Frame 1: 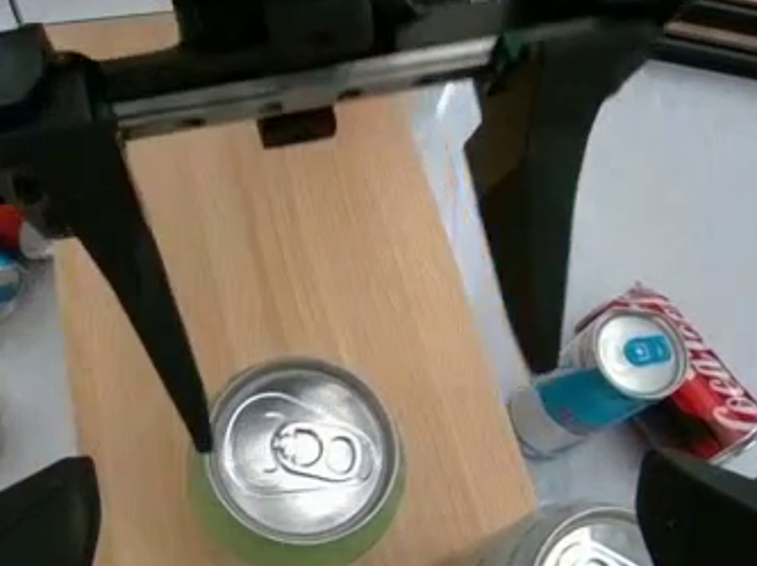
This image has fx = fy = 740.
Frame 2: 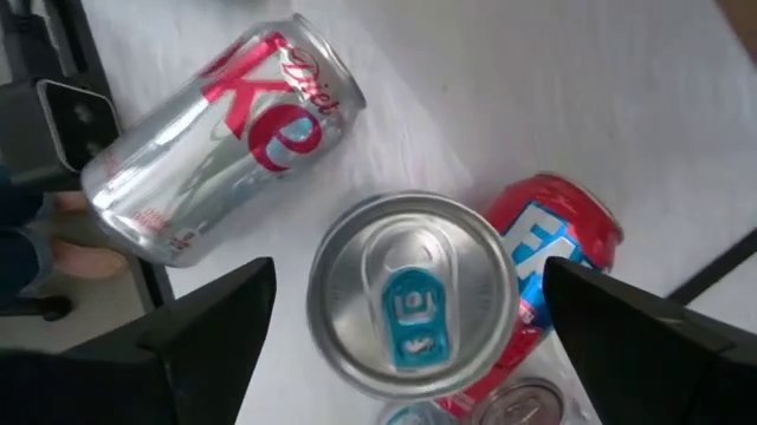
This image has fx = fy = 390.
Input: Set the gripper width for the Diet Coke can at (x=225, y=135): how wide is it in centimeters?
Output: 5.2
